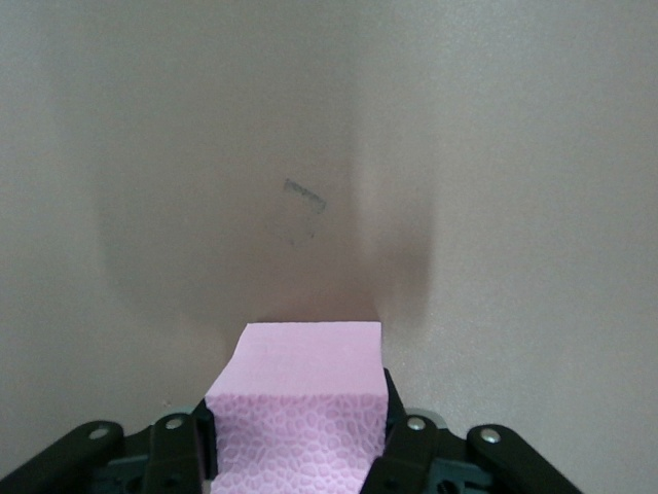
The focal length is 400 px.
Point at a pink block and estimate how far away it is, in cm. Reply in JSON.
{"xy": [298, 401], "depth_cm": 12.2}
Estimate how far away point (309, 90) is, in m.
0.16
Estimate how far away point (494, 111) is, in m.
0.16
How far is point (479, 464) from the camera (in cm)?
10.3
